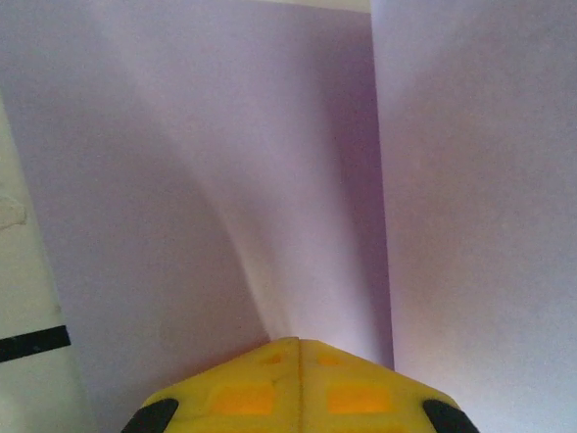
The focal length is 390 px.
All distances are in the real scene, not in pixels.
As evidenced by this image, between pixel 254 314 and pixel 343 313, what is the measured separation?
1.17 inches

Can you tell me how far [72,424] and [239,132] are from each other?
6.2cm

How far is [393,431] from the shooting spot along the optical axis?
0.190ft

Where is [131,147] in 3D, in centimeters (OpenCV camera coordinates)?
(-2.7, -1.2, 6.6)

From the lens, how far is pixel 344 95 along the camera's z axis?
0.305ft

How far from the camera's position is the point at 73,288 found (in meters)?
0.064

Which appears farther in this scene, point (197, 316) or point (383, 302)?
point (383, 302)

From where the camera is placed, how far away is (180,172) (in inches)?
2.84

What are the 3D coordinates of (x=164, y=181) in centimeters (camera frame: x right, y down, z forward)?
(-2.3, -0.6, 7.1)

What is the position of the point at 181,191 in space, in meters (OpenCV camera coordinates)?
(-0.020, -0.005, 0.073)

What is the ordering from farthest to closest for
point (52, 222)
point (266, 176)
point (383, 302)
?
point (383, 302), point (266, 176), point (52, 222)

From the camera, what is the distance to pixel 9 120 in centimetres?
5.5

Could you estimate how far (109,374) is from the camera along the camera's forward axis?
7.1 centimetres

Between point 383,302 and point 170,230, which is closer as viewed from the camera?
point 170,230

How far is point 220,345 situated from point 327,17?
76 mm

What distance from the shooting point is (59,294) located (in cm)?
6.3

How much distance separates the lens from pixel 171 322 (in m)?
0.075

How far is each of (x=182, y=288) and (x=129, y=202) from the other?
0.065ft

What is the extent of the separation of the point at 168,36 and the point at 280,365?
6.4cm

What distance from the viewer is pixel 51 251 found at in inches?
2.41

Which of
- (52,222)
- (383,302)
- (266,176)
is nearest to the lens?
(52,222)

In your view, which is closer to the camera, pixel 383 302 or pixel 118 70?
pixel 118 70
